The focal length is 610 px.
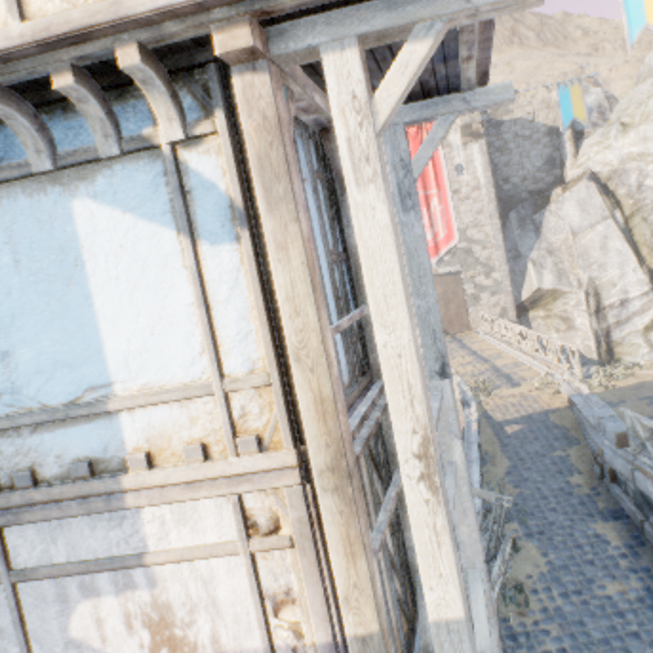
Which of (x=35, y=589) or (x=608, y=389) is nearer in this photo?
(x=35, y=589)

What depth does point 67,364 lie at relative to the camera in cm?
481

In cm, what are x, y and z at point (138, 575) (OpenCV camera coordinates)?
(-140, 189, 489)

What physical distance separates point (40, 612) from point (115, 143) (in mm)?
3666

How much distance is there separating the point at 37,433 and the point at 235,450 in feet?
5.20

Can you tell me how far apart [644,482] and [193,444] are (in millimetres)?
10707

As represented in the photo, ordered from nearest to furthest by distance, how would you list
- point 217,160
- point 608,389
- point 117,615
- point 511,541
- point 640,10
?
1. point 640,10
2. point 217,160
3. point 117,615
4. point 511,541
5. point 608,389

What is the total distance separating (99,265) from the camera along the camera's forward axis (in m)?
4.64

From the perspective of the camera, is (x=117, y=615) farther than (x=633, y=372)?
No

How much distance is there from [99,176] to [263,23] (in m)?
1.61

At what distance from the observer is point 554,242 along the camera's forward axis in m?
38.3

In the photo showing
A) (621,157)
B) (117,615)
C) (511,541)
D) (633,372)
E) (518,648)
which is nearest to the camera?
(117,615)

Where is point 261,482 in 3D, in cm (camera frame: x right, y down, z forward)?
(-44, 112, 450)

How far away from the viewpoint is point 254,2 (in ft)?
12.0

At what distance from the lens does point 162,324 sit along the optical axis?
459 centimetres

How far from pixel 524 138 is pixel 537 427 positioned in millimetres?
28011

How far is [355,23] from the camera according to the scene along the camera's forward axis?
3.82 m

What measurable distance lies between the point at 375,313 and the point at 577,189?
38484mm

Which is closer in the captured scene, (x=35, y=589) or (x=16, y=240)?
(x=16, y=240)

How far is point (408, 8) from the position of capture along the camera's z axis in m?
3.73

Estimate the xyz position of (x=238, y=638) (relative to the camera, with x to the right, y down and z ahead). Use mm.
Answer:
(-627, 2345, 4765)

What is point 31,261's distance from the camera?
4.77m

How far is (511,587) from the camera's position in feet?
39.5
